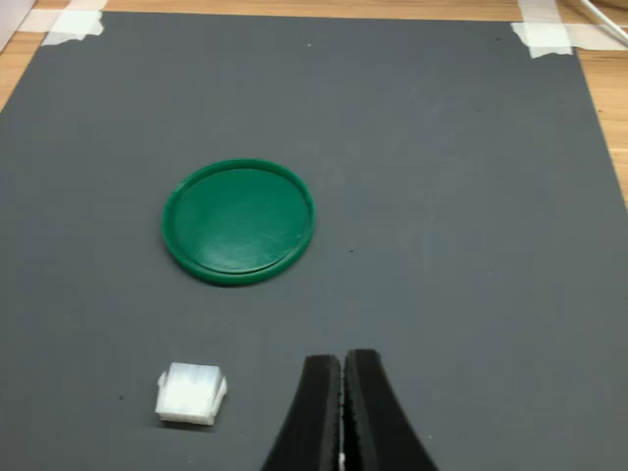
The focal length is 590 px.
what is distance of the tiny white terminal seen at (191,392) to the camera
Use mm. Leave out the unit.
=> 266
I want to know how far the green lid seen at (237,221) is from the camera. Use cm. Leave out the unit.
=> 33.7
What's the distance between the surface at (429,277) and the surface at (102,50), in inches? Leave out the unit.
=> 11.8
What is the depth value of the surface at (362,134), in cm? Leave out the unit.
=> 38.2
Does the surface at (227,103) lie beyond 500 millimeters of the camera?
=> nope
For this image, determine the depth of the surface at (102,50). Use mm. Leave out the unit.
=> 446
